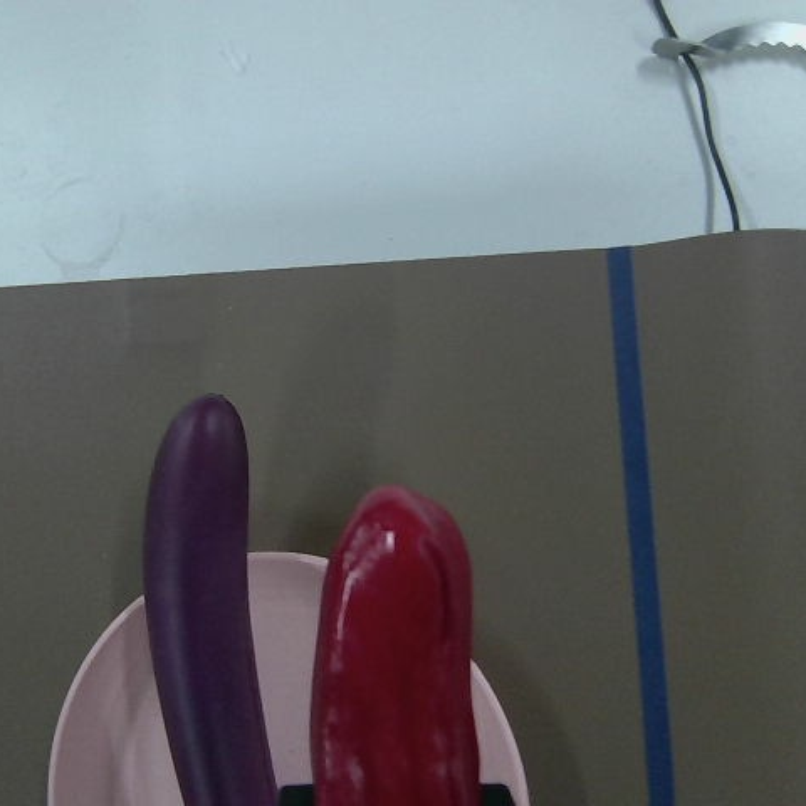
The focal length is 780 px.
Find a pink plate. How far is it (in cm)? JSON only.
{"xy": [109, 746], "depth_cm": 35.0}
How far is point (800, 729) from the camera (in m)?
0.311
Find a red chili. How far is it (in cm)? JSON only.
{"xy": [393, 737], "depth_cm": 14.2}
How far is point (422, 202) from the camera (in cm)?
46.6
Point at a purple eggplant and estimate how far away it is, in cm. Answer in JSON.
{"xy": [198, 487], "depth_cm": 28.9}
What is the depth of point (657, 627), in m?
0.325
